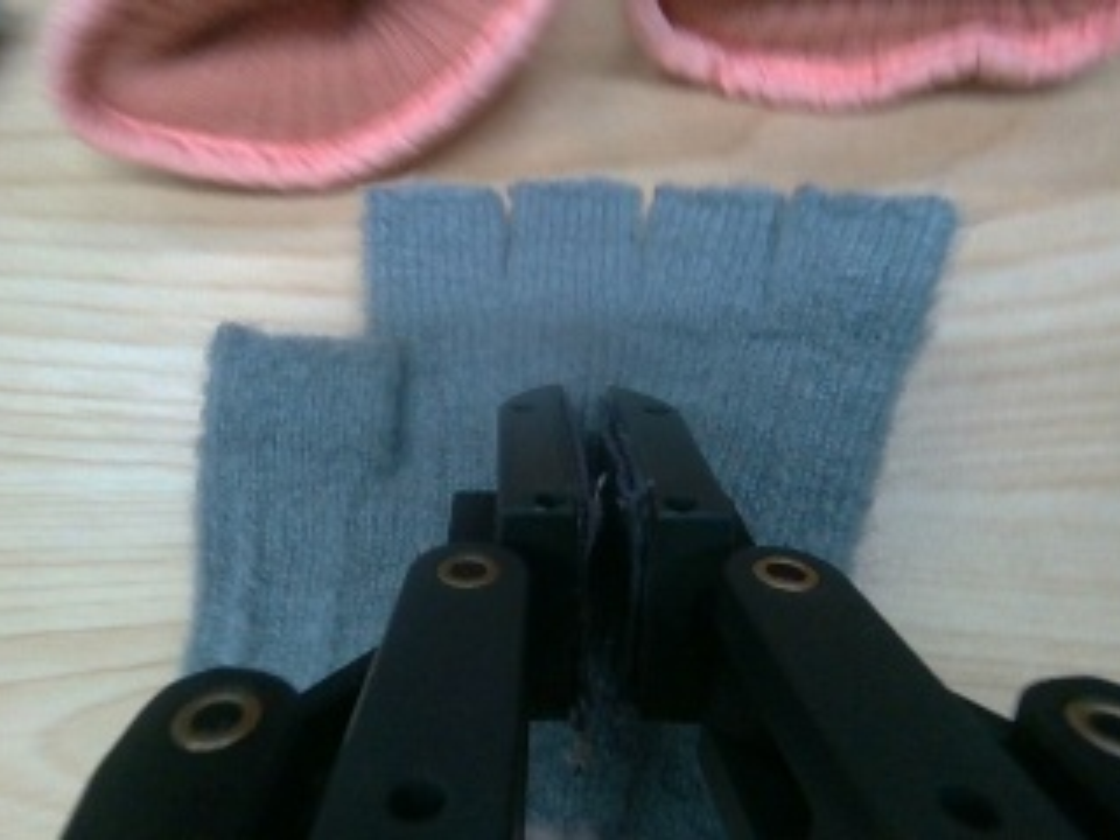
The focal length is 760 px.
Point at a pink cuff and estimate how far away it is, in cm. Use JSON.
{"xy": [820, 54], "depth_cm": 15.3}
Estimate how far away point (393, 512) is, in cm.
10.9
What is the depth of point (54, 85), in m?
0.14
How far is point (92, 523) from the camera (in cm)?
13.4
